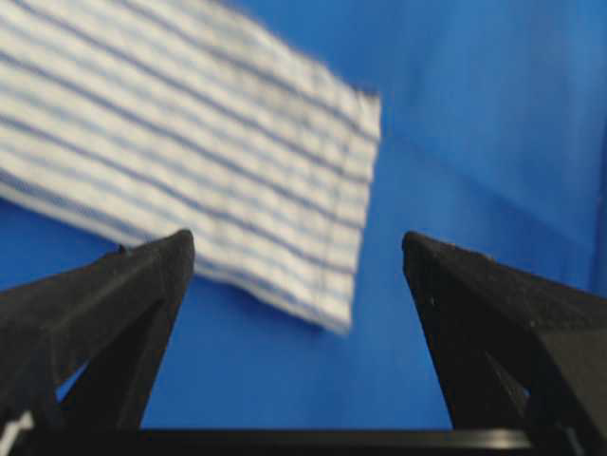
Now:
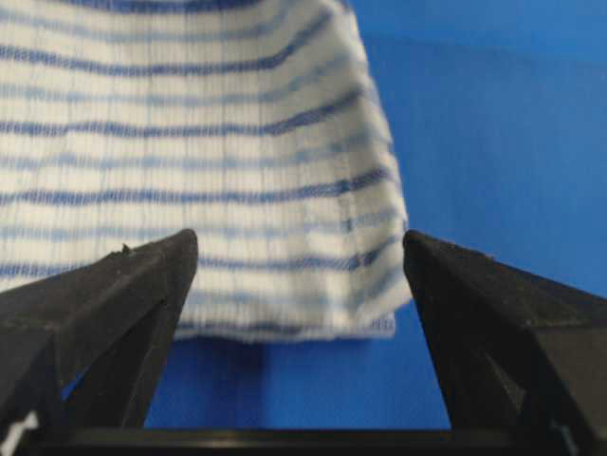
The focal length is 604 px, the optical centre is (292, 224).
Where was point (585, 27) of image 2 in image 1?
[508, 181]
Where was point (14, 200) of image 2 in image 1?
[126, 149]
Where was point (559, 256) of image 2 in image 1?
hidden
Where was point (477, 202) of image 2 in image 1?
hidden
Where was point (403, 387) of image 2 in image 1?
[327, 368]
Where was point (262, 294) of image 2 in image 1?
[267, 276]
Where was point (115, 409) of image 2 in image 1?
on the gripper
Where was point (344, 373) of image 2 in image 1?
[295, 346]
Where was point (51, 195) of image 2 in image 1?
[151, 155]
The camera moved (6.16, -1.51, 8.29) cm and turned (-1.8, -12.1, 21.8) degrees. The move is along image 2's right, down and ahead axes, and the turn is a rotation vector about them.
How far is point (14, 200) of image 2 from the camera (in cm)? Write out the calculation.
Same point in image 1: (126, 149)
Lens distortion: small
Without the rotation = (126, 149) rotated by (1.8, 12.1, -21.8) degrees = (236, 175)
Disparity in x = 236 - 14 = 222 px
Pixels from centre = 236 - 292 = -56 px
Depth = (focal length × move right - pixels from centre × move ahead) / disparity = (604 × 6.16 - (-56) × 8.29) / 222 = (3720.64 - (-464.24)) / 222 = 4184.88 / 222 = 18.9 cm
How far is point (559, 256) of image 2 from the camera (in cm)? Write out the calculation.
Same point in image 1: hidden, so can't triangulate
Depth ≈ 22.3 cm
